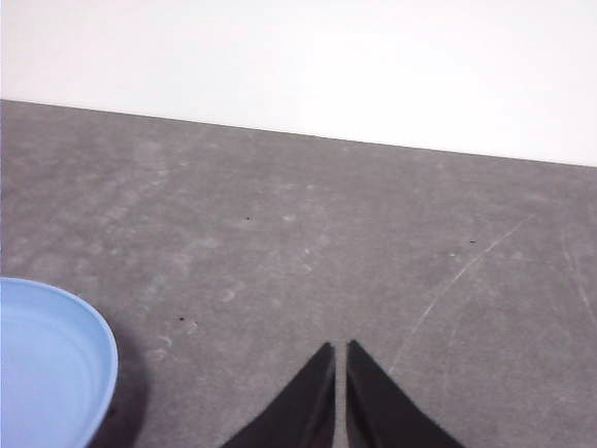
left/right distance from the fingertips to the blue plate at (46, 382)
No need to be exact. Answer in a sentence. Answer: To be in line with the blue plate at (46, 382), the fingertips should slide 0.16m left.
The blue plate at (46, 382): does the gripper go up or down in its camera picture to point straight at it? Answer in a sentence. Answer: Judging by the wrist camera, the tool tip reaches alignment with the blue plate at (46, 382) by moving down.
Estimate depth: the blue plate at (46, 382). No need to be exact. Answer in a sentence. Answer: The picture puts the blue plate at (46, 382) at a depth of 0.26m.
